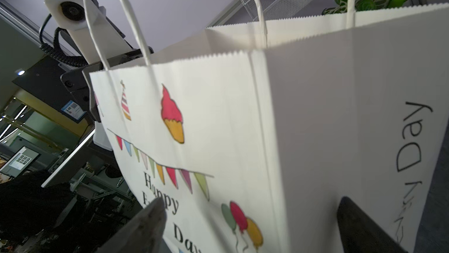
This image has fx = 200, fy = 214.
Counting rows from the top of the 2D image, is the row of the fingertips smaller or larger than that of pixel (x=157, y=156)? Larger
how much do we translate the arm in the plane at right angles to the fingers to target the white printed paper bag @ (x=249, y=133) 0 in to the left and 2 in up
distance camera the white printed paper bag Approx. 3 in
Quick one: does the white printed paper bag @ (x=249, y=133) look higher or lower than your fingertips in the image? Higher
